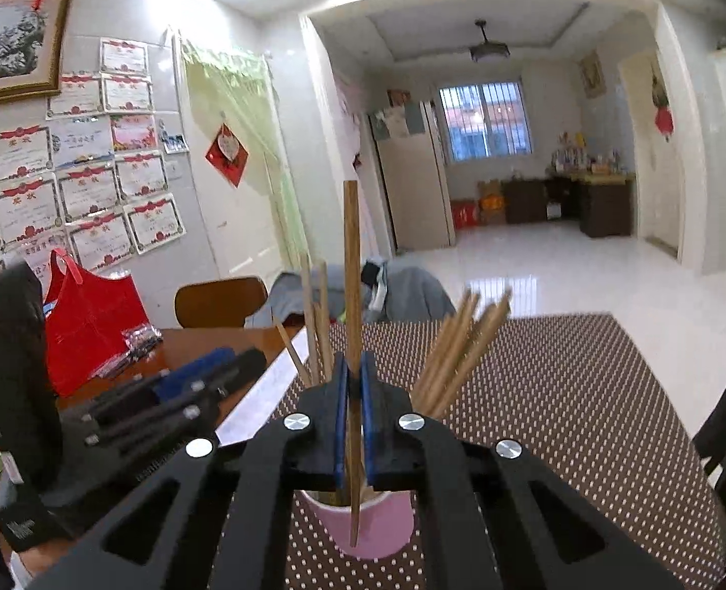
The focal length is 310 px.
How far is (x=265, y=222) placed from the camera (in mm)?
2038

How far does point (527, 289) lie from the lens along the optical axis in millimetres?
2209

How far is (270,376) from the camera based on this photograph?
1.705 ft

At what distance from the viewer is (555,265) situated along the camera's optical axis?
247.0 centimetres

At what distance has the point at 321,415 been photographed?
0.09 meters

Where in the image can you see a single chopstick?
(351, 264)

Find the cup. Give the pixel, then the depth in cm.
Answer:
(383, 528), 19.1 cm

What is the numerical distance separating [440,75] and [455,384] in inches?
193.74

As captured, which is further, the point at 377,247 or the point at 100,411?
the point at 377,247

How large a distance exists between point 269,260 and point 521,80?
434.9cm

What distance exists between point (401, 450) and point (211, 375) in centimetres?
10.9

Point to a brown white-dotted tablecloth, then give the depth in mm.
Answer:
[556, 401], 332 mm

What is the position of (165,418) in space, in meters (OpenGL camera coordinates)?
(-0.082, -0.053, -0.105)

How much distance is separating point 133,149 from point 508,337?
1417 mm

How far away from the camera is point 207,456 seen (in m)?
0.07

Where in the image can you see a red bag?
(88,324)

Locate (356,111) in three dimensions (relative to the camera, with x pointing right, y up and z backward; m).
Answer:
(-0.054, 1.842, -2.782)

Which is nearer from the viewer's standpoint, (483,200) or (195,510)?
(195,510)

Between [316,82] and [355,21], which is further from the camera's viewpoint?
[355,21]

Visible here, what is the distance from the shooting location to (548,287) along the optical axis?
215.2 cm

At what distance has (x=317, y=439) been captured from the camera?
0.260 feet
